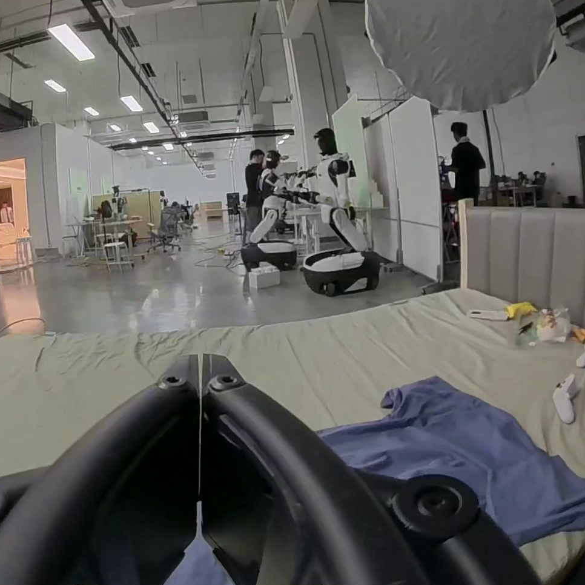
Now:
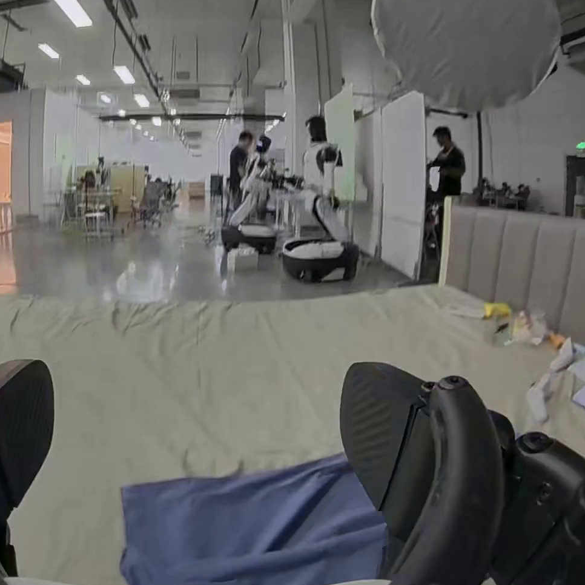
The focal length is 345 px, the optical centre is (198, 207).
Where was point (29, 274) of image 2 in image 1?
[52, 307]
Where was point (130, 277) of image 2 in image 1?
[154, 303]
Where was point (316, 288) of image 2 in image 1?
[339, 301]
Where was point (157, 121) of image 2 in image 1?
[168, 145]
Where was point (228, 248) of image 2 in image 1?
[249, 267]
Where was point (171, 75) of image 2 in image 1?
[178, 99]
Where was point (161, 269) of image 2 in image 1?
[184, 293]
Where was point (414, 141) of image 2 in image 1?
[424, 143]
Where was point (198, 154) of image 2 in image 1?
[212, 174]
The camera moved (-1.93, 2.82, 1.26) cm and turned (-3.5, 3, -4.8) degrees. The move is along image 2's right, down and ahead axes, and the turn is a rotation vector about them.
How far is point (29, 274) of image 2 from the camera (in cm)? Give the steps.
In image 1: (52, 307)
Lens distortion: too large to triangulate
Estimated depth ~ 348.3 cm
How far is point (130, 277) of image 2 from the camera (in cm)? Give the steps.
In image 1: (154, 303)
Lens distortion: small
Corrected for the turn = (154, 303) rotated by (3.5, -3, 4.8) degrees = (129, 277)
Disparity in x = 129 - 130 = -1 px, too small to triangulate
Estimated depth ~ 346.9 cm
